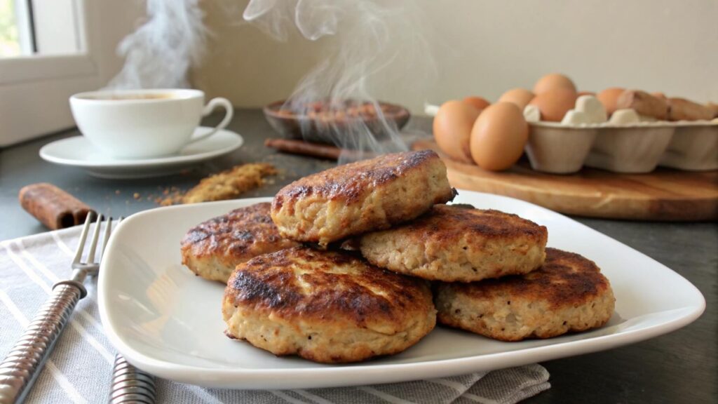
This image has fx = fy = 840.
3D dist the spot at x=428, y=237 to the cinnamon stick at x=304, y=148	34.2 cm
viewer distance to the golden-brown sausage patty at x=325, y=306	34.9 cm
range delta the white coffee cup at x=144, y=120 minus the white square plate at x=202, y=351	23.7 cm
depth to the white saucer at x=138, y=167	58.3 cm
deeper of the spot at x=442, y=65 and the spot at x=156, y=132	The spot at x=442, y=65
camera-to-wooden bowl at x=332, y=120 distance	68.7 cm
the white coffee cup at x=144, y=120 to the white square plate at x=202, y=351 dist	28.0 cm
the cinnamon stick at x=304, y=148 camera range	69.8 cm
